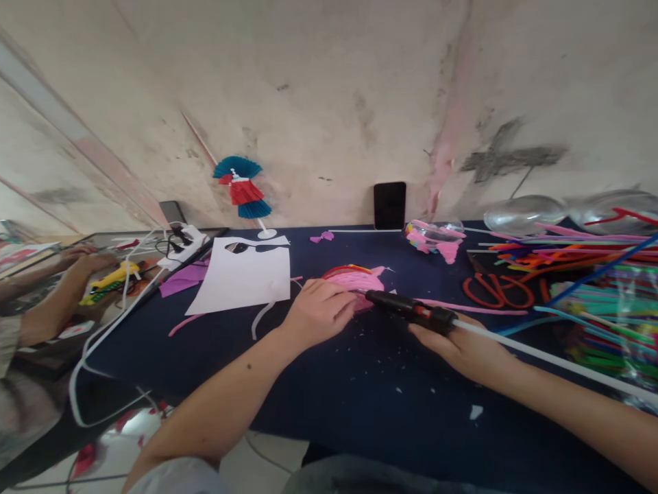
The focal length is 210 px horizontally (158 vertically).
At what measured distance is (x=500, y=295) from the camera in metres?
0.370

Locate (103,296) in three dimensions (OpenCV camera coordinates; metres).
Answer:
(-0.588, 0.173, 0.507)

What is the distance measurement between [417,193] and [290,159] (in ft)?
1.063

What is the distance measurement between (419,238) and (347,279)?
0.690 feet

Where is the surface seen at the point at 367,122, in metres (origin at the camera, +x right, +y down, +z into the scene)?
(0.072, -0.321, 0.425)

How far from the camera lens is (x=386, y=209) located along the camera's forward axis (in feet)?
3.059

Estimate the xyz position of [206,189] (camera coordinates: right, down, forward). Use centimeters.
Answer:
(-37.2, -22.8, 61.9)

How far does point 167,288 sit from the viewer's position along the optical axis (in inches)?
19.86

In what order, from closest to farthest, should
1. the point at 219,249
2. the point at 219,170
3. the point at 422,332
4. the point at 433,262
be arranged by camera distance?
1. the point at 422,332
2. the point at 433,262
3. the point at 219,170
4. the point at 219,249

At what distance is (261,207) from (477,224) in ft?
1.891

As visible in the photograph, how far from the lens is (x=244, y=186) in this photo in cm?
51.6

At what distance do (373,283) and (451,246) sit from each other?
21.5cm

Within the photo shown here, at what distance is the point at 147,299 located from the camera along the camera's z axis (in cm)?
48.5

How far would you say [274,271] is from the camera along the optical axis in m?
0.491

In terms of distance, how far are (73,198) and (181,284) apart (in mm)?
772

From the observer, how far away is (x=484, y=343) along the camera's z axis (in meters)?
0.212

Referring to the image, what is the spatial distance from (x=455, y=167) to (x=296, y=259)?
43.6 centimetres

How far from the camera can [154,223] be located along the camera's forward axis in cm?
79.9

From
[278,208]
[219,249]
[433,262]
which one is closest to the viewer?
[433,262]

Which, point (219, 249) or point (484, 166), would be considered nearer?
point (484, 166)

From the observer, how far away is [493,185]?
49.7 cm

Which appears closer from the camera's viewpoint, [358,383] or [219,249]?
[358,383]

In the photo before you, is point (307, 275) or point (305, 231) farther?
point (305, 231)
